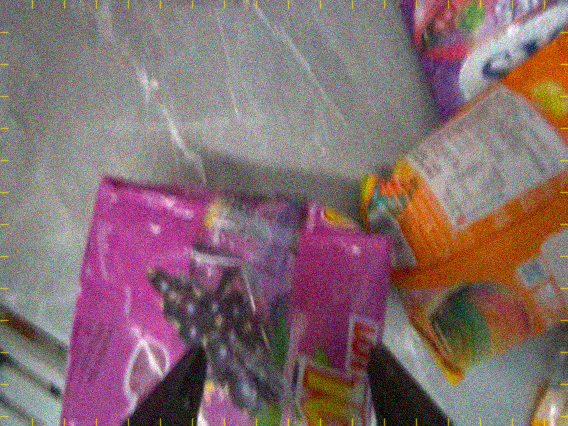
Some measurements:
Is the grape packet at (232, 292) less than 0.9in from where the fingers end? No
